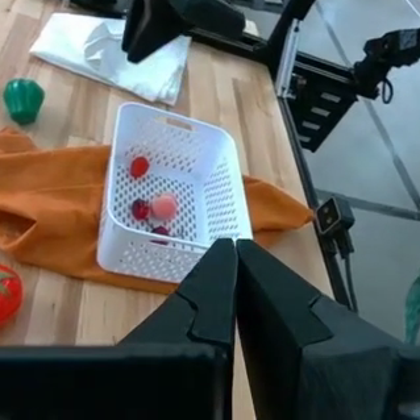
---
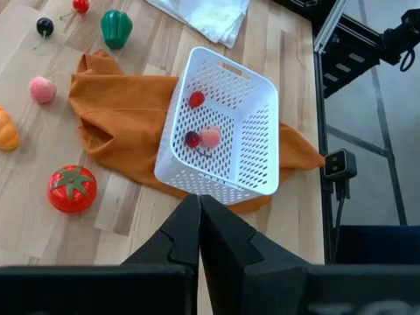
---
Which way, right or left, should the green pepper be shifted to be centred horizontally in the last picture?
right
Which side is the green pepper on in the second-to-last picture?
left
